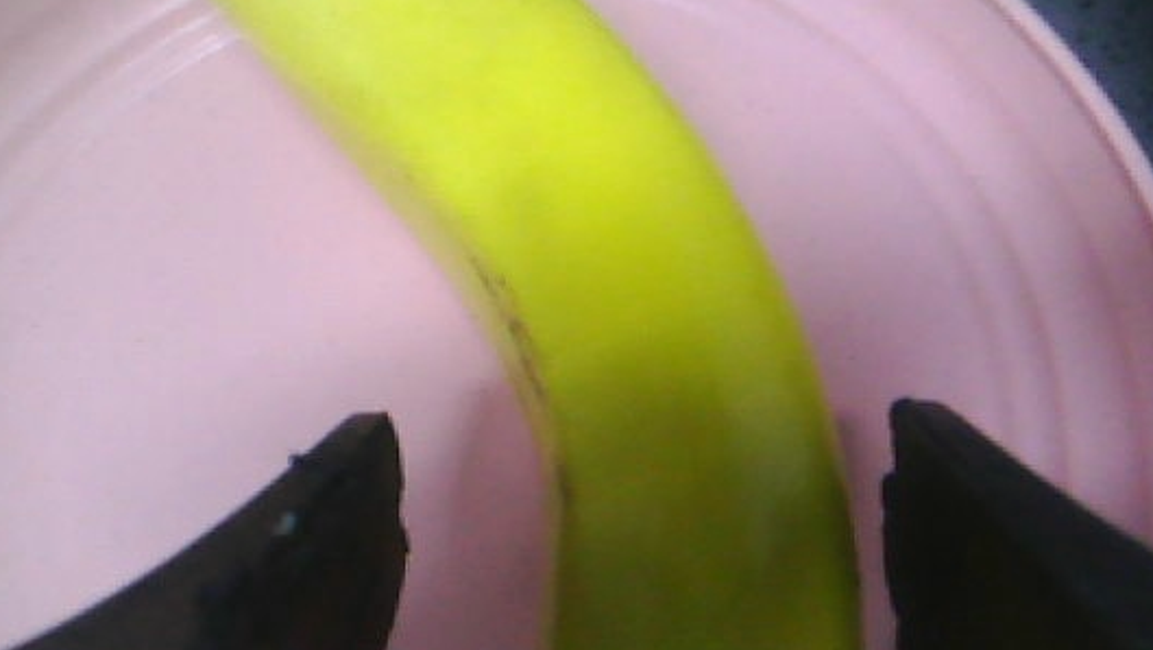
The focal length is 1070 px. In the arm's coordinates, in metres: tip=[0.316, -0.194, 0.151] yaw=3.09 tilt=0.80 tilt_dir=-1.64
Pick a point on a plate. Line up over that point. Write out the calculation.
Plate: pixel (179, 289)
Where the gripper would land: (634, 535)
Offset right in the image ≈ -0.067 m
Offset up in the image ≈ 0.041 m
Image right, in the arm's axes = (cos(yaw), sin(yaw)) = (cos(3.09), sin(3.09)) = (-0.999, 0.052)
Image up, in the arm's axes = (-sin(yaw), cos(yaw)) = (-0.052, -0.999)
Move = offset right × image right + offset up × image up = -0.067 × (-0.999, 0.052) + 0.041 × (-0.052, -0.999) = (0.065, -0.044) m
Goal = tip + move = (0.316, -0.194) + (0.065, -0.044) = (0.381, -0.238) m
Length of the move = √(0.065² + (-0.044)²) = 0.078 m
Lined up to begin with (within 0.02 m)? 0.078 ≥ 0.02, so no
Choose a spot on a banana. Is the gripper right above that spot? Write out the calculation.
Banana: pixel (498, 114)
Where the gripper would land: (634, 535)
Offset right in the image ≈ -0.016 m
Offset up in the image ≈ 0.044 m
Image right, in the arm's axes = (cos(yaw), sin(yaw)) = (cos(3.09), sin(3.09)) = (-0.999, 0.052)
Image up, in the arm's axes = (-sin(yaw), cos(yaw)) = (-0.052, -0.999)
Move = offset right × image right + offset up × image up = -0.016 × (-0.999, 0.052) + 0.044 × (-0.052, -0.999) = (0.014, -0.045) m
Goal = tip + move = (0.316, -0.194) + (0.014, -0.045) = (0.330, -0.239) m
Length of the move = √(0.014² + (-0.045)²) = 0.047 m
Lined up (within 0.02 m)? 0.047 ≥ 0.02, so no
